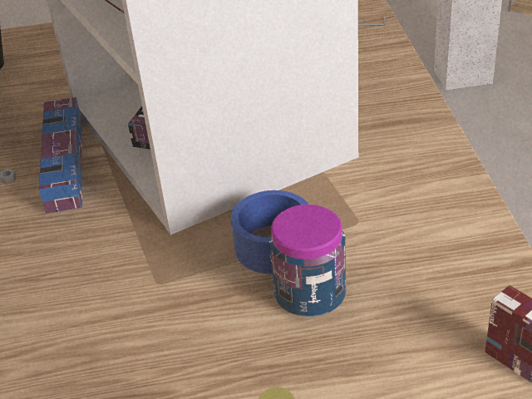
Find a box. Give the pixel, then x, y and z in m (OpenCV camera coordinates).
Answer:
(61,156), at (-0.267, -0.056, 1.100)

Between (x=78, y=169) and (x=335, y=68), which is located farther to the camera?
(x=78, y=169)

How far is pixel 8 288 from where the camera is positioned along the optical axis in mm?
968

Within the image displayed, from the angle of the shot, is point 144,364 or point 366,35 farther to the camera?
point 366,35

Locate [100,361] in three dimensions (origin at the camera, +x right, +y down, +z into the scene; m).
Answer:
(-0.171, 0.168, 0.873)

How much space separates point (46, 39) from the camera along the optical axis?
1.447 meters

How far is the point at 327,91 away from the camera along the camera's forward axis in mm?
1028

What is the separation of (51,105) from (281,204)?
40.6cm

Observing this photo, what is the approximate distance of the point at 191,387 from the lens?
2.748 ft

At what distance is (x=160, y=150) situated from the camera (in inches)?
37.27

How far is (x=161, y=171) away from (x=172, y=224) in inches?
3.18

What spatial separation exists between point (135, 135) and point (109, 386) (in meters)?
0.397

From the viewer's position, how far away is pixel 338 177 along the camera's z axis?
3.564 ft

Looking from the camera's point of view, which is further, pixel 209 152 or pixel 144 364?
pixel 209 152

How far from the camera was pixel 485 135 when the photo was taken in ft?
7.620

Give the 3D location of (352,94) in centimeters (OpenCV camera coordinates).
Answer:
(10.7, -13.1, 105.0)

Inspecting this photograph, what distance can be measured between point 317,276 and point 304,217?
0.064 metres

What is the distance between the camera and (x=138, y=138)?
1.134 meters
